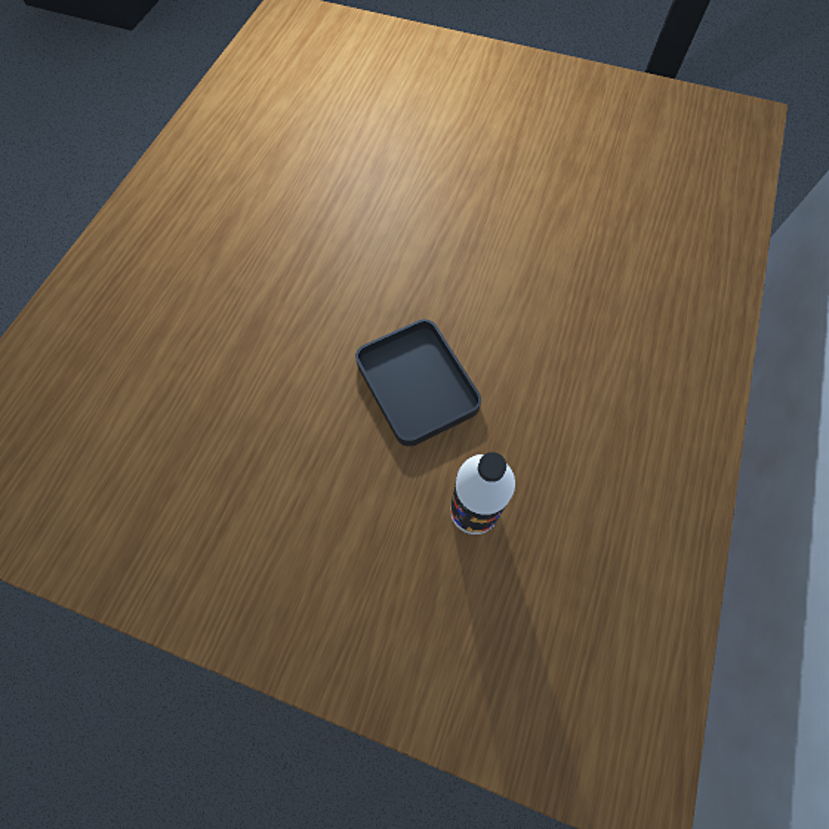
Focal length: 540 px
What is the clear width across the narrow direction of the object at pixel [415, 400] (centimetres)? 13.2
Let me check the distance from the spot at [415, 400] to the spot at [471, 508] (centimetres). 24.8
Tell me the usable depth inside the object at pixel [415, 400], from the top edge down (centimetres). 2.0
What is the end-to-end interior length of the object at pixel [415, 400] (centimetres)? 17.1
